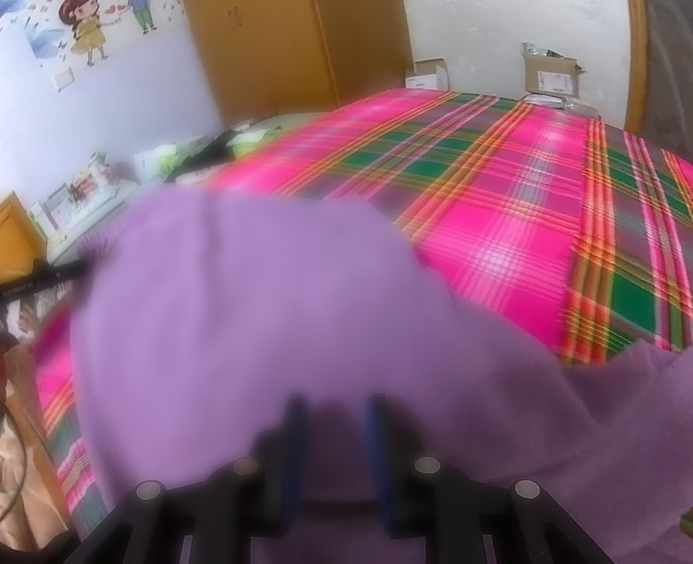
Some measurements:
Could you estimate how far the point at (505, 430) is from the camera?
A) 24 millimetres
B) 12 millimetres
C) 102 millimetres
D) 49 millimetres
C)
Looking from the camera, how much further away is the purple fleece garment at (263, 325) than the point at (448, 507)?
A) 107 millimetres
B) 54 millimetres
A)
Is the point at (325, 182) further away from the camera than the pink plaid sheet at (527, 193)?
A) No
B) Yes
B)
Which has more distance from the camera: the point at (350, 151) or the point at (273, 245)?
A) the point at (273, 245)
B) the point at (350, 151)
B)
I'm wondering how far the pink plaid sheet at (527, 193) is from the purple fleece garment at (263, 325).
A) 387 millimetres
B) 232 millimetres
B)
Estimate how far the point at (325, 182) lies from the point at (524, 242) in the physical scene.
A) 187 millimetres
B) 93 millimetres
A)
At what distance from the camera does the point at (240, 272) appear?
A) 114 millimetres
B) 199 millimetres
B)
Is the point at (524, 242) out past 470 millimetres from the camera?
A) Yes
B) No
B)
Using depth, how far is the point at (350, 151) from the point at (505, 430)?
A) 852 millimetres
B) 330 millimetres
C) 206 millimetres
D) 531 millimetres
B)
